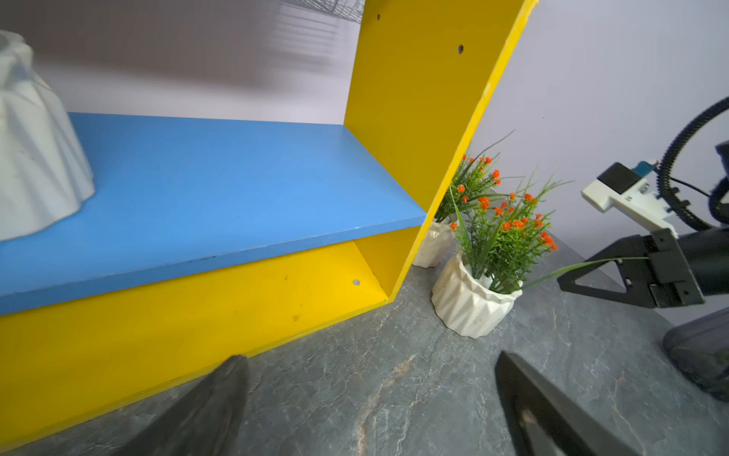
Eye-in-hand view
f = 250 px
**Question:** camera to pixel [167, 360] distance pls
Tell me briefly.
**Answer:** 228mm, roughly.

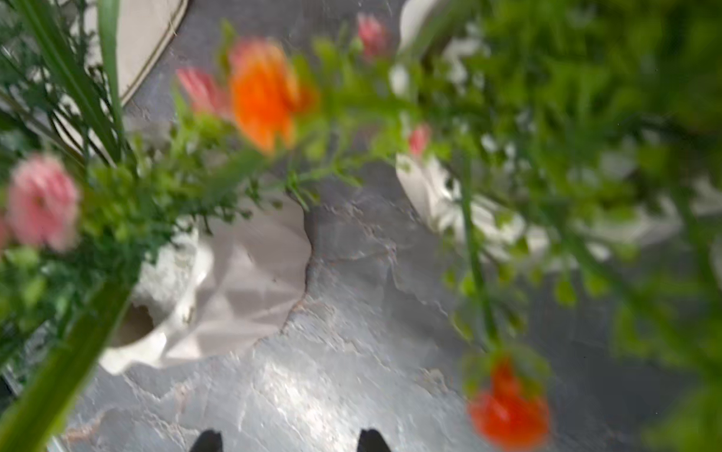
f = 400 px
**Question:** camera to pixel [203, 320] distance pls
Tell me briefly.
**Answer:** 130mm, roughly.

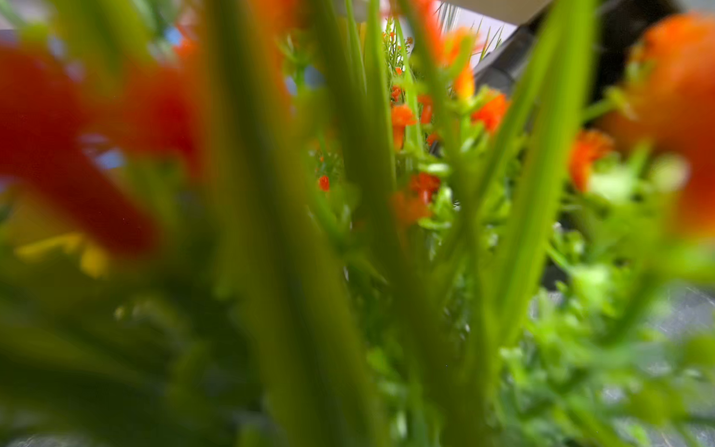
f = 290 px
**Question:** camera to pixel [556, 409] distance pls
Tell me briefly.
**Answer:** 65mm, roughly.

